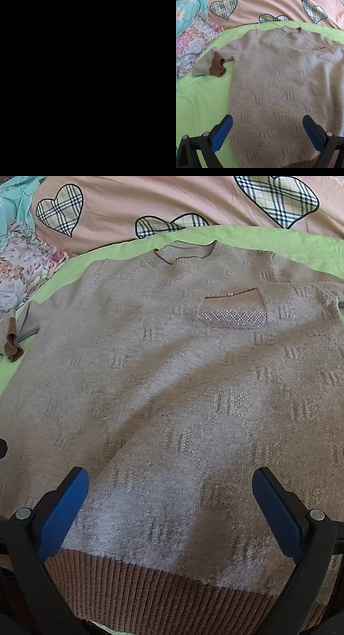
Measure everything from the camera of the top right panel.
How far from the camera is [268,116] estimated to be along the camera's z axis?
0.16 metres

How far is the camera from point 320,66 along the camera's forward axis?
0.732 feet

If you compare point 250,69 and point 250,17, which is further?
point 250,17

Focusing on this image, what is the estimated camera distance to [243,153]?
117 mm

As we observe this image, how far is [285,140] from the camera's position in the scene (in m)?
0.12

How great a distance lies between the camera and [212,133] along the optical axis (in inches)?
2.57

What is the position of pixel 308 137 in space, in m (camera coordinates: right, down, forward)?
(0.082, 0.091, 0.113)

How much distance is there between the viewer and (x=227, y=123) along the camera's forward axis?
94 millimetres

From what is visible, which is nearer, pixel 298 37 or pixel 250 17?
pixel 298 37

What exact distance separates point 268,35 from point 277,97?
0.30 m

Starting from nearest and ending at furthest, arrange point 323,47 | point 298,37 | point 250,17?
point 323,47
point 298,37
point 250,17

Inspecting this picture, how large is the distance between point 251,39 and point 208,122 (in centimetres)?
34.7

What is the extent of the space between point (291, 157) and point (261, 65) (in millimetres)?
241

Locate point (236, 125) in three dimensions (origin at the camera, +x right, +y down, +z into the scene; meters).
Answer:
(-0.047, 0.079, 0.154)

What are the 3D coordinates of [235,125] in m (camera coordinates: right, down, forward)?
(-0.050, 0.080, 0.154)

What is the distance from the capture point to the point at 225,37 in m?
0.45

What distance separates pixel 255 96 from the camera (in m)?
0.19

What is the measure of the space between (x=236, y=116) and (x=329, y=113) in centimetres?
19.5

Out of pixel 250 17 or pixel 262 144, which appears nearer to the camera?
pixel 262 144

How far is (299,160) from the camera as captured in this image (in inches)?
3.66

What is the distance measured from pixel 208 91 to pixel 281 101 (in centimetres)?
20.8

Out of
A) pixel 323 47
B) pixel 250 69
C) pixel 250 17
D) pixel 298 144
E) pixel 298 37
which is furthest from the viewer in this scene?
pixel 250 17

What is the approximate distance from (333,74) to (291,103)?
0.19m
